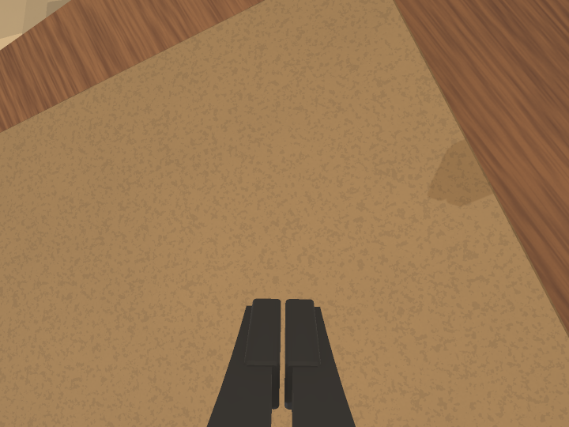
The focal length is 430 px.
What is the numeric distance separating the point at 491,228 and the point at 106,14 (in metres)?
0.220

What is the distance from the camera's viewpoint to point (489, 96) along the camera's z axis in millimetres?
184

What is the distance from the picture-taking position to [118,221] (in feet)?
0.475

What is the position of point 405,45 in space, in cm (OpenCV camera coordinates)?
(3.8, -5.2, 13.4)

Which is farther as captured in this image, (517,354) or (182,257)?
(182,257)

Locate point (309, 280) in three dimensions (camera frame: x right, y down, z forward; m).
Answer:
(0.007, 0.020, 0.128)

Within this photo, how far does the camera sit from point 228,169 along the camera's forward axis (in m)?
0.140

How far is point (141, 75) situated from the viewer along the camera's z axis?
0.501 ft

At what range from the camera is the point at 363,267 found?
0.126 m

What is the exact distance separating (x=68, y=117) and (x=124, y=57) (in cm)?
8.4

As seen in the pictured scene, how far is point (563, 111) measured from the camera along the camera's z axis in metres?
0.176

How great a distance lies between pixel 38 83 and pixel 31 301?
0.141 m

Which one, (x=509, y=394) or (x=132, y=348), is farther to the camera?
(x=132, y=348)

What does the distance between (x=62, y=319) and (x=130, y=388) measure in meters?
0.033

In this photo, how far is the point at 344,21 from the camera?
140 millimetres

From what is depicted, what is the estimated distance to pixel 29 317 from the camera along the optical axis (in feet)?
0.479

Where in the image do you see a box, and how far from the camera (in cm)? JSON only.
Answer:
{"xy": [267, 207], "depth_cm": 13.5}
